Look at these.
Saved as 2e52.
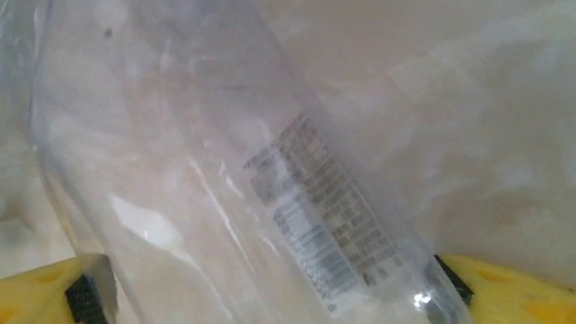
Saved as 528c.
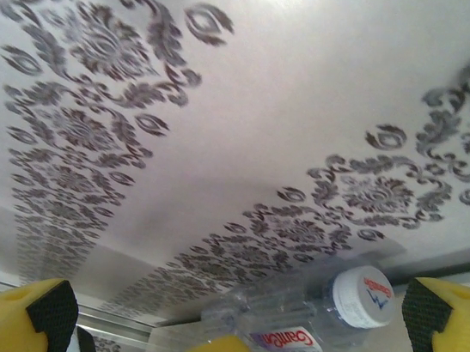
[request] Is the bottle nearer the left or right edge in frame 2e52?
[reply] Left
